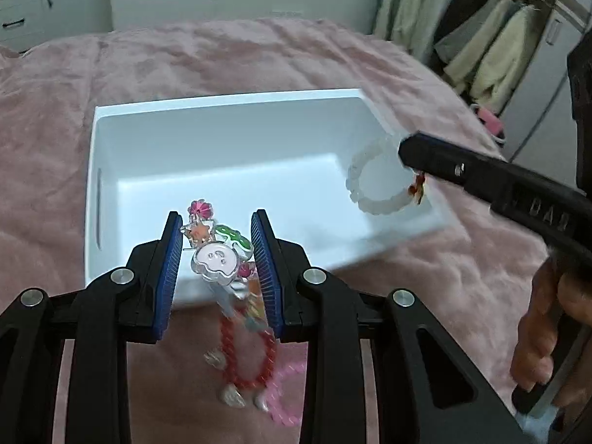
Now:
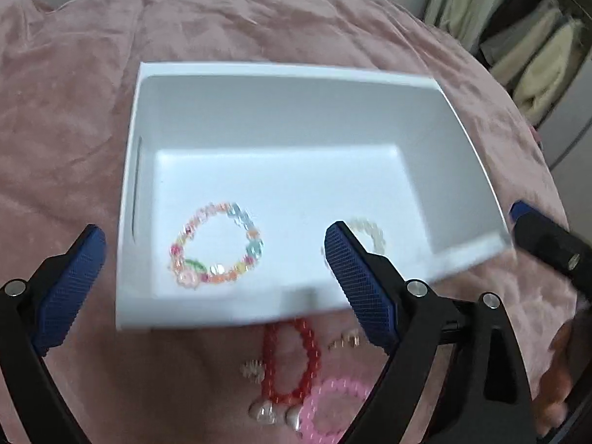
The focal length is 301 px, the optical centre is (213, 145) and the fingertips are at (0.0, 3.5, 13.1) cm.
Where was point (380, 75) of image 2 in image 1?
[310, 92]
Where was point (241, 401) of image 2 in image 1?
[209, 387]
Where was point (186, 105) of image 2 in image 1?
[136, 140]
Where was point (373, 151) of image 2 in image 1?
[310, 161]
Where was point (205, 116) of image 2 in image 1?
[152, 147]
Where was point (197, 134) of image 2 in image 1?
[149, 163]
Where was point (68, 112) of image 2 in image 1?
[39, 152]
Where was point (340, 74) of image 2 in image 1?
[272, 97]
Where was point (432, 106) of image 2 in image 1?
[358, 114]
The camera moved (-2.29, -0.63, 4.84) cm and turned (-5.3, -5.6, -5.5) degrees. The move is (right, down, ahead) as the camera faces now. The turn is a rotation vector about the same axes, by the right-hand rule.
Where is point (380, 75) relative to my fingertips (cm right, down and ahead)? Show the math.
Match in image 1: (310, 92)
Lens distortion: too large to triangulate
Depth by eye ~ 23.8 cm
Right of the camera ~ 15.2 cm
Down from the camera ~ -6.4 cm
Offset = (right, down, depth) - fingertips = (15.2, -6.4, 23.8) - (0.0, 3.5, 13.1) = (15.2, -9.9, 10.7) cm
Between the fingers? no
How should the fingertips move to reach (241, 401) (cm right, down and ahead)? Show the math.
Match in image 1: (209, 387)
Lens distortion: too large to triangulate
Depth by eye ~ 16.3 cm
Right of the camera ~ 2.1 cm
Down from the camera ~ 19.0 cm
Offset = (right, down, depth) - fingertips = (2.1, 19.0, 16.3) - (0.0, 3.5, 13.1) = (2.1, 15.5, 3.2) cm
Between the fingers? no
